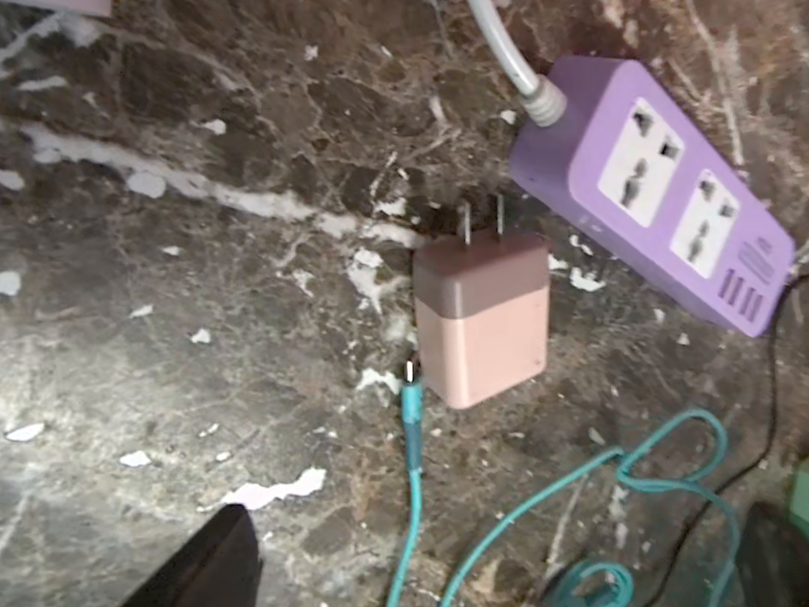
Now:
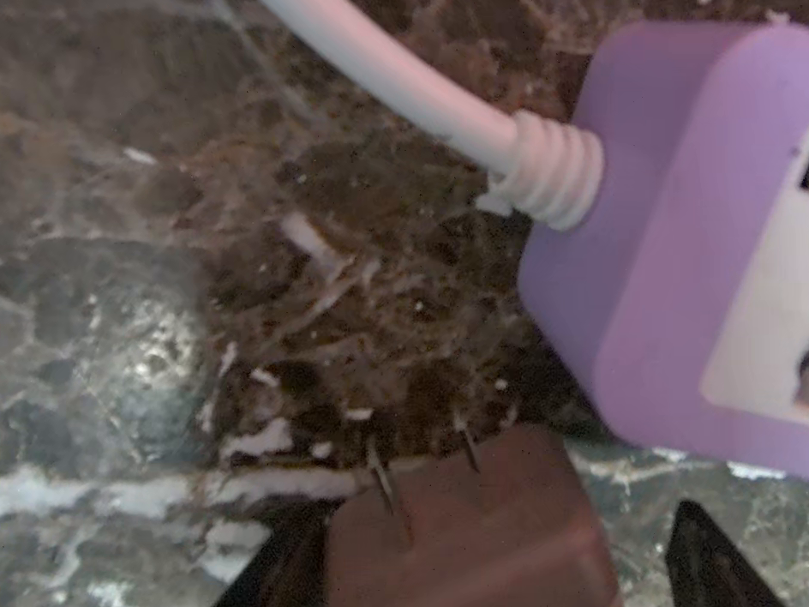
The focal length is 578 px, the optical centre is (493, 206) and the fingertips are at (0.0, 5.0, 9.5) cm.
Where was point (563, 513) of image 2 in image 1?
[534, 242]
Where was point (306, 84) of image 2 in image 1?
[454, 41]
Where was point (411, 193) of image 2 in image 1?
[480, 102]
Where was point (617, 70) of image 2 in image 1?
[566, 69]
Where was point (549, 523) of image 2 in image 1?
[530, 245]
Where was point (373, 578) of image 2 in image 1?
[454, 260]
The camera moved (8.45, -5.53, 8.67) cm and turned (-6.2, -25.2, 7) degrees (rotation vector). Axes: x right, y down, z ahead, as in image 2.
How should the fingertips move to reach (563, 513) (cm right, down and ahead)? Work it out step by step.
Same point in image 1: (534, 242)
Lens distortion: small
Without the rotation = (534, 242) rotated by (6.2, 25.2, -7) degrees = (817, 156)
Shift in y = 156 - 513 = -357 px
Pixels from centre = 156 - 206 = -50 px
Depth = (focal length * move down - pixels from centre * move ahead) / shift = (578 * (-5.53) - (-50) * 8.67) / (-357) = (-3196.34 - (-433.5)) / (-357) = -2762.84 / (-357) = 7.7 cm
Right of the camera ≈ 0.9 cm
Down from the camera ≈ 3.9 cm
Offset = (right, down, depth) - fingertips = (0.9, 3.9, 7.7) - (0.0, 5.0, 9.5) = (0.9, -1.1, -1.8) cm
Between the fingers? no
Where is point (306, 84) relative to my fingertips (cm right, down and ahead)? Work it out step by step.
Same point in image 1: (454, 41)
Lens distortion: small
Without the rotation = (454, 41) rotated by (6.2, 25.2, -7) degrees = (695, -53)
Shift in x = 695 - 306 = 389 px
Pixels from centre = 695 - 493 = 202 px
Depth = (focal length * move right - pixels from centre * move ahead) / shift = (578 * 8.45 - 202 * 8.67) / 389 = (4884.1 - 1751.34) / 389 = 3132.76 / 389 = 8.1 cm
Right of the camera = (x - centre x) * depth / focal length = (306 - 493) * 8.1 / 578 = -2.6 cm
Down from the camera = (y - centre y) * depth / focal length = (84 - 206) * 8.1 / 578 = -1.7 cm
Offset = (right, down, depth) - fingertips = (-2.6, -1.7, 8.1) - (0.0, 5.0, 9.5) = (-2.6, -6.7, -1.4) cm
Between the fingers? no
